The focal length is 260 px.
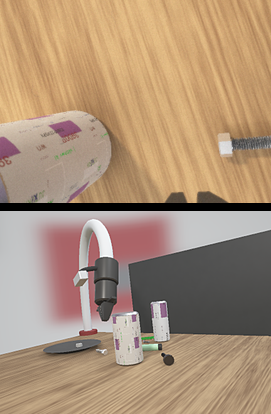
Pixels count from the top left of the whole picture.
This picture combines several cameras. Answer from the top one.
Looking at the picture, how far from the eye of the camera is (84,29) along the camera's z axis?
227 millimetres

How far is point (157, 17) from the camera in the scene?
207mm

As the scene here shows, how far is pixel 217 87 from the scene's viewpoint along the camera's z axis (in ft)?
0.647

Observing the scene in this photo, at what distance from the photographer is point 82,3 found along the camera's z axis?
22.6 centimetres

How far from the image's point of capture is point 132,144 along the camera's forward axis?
0.221 metres

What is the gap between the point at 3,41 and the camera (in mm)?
253

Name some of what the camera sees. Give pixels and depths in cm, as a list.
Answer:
- bolt (250, 143): 18.2 cm
